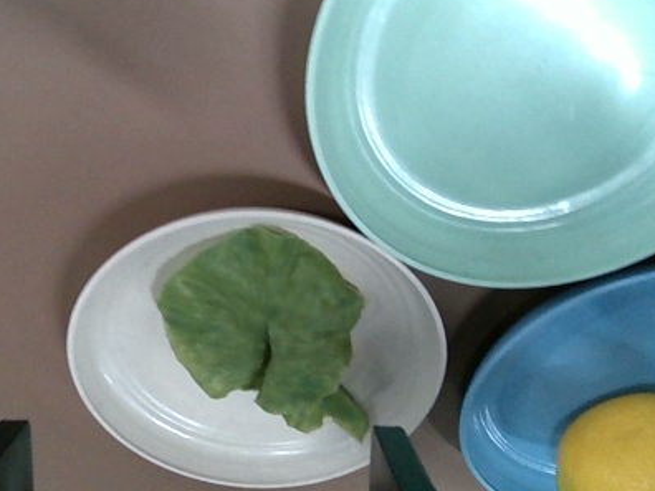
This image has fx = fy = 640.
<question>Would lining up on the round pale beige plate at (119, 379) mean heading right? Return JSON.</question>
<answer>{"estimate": false}</answer>
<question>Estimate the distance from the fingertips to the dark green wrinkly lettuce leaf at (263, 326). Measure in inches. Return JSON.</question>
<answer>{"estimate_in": 6}</answer>
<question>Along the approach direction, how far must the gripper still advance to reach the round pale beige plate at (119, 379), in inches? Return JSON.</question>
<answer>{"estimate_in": 7}</answer>
